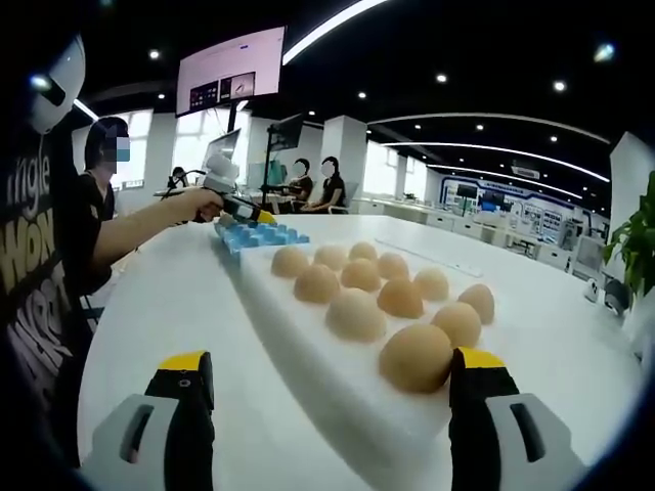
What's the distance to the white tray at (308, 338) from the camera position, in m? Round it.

0.13 meters

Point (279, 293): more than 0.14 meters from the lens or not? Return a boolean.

true

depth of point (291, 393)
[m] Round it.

0.12 meters

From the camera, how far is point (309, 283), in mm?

172 millimeters

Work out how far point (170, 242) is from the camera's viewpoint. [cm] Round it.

38 centimeters

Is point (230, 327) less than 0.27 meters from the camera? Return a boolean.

true

